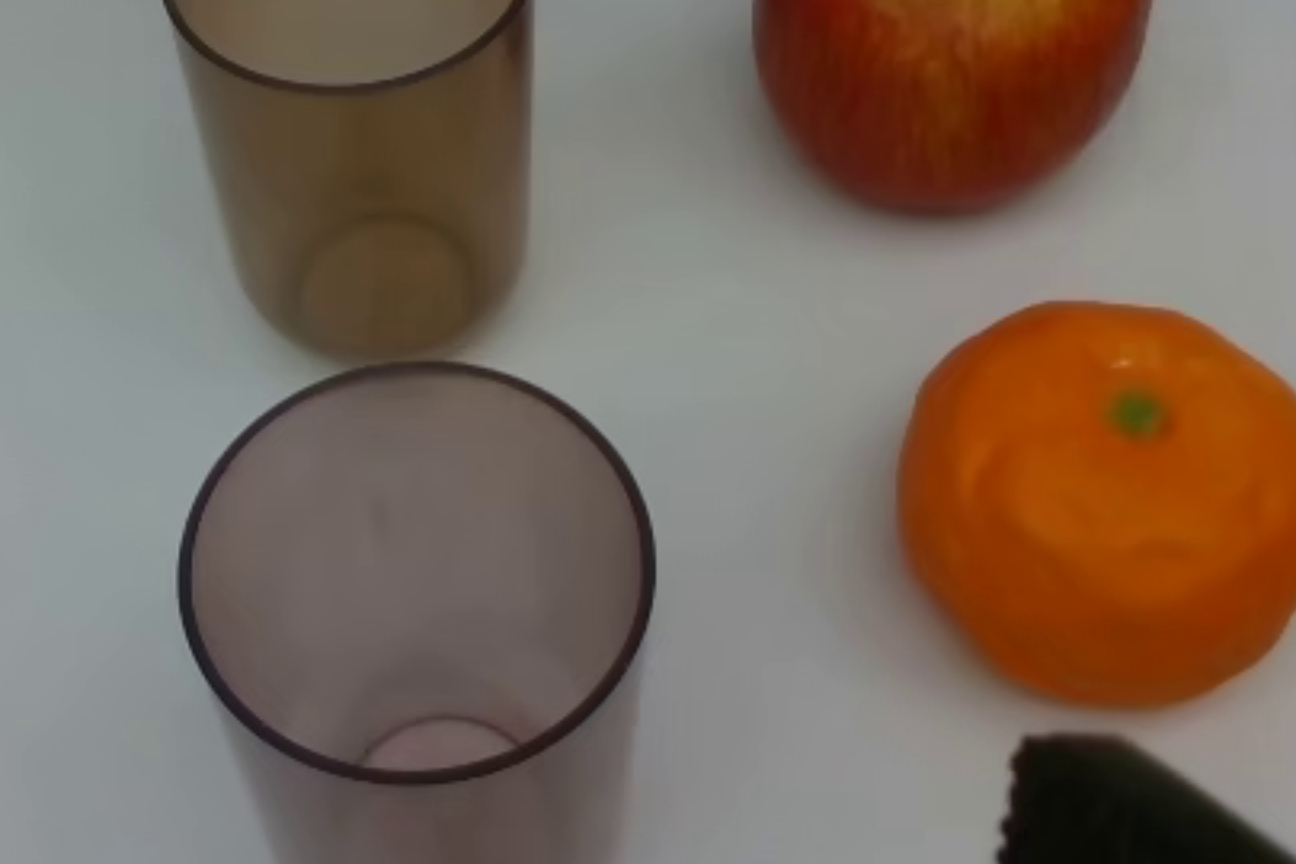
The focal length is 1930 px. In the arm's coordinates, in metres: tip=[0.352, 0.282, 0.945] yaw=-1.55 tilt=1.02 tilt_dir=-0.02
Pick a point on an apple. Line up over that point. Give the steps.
Apple: pixel (955, 17)
Where the gripper would land: below the picture
Gap right in the picture ≈ 0.129 m
Gap up in the picture ≈ 0.238 m
Picture right, in the arm's axes = (cos(yaw), sin(yaw)) = (cos(-1.55), sin(-1.55)) = (0.021, -1.000)
Picture up, in the arm's axes = (-sin(yaw), cos(yaw)) = (1.000, 0.021)
Move = gap right × picture right + gap up × picture up = 0.129 × (0.021, -1.000) + 0.238 × (1.000, 0.021) = (0.241, -0.124) m
Goal = tip + move = (0.352, 0.282) + (0.241, -0.124) = (0.593, 0.158) m
Length of the move = √(0.241² + (-0.124)²) = 0.271 m
Lined up already (within 0.02 m)? 0.271 ≥ 0.02, so no
